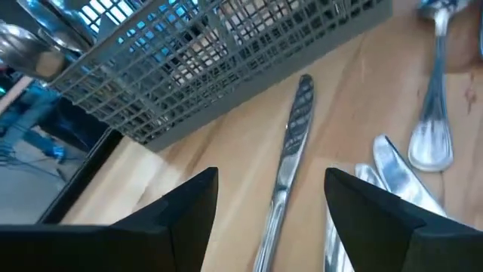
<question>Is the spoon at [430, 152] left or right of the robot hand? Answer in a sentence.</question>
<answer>Aligning the TCP with the spoon at [430, 152] requires a shift to the right.</answer>
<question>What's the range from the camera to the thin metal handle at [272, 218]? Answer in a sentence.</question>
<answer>The camera is separated from the thin metal handle at [272, 218] by 18.5 cm.</answer>
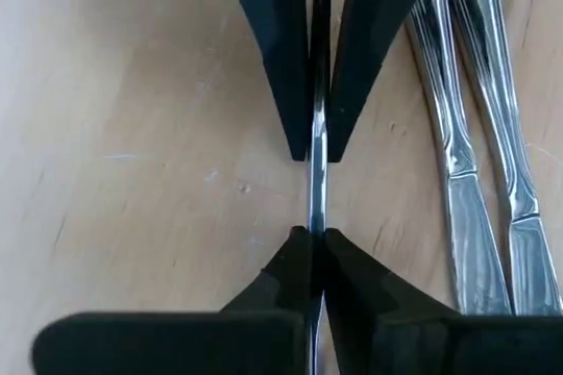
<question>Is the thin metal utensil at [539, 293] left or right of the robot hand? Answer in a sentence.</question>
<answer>Aligning the TCP with the thin metal utensil at [539, 293] requires a shift to the right.</answer>
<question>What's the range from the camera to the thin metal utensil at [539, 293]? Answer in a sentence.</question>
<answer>The camera is separated from the thin metal utensil at [539, 293] by 12.6 cm.</answer>
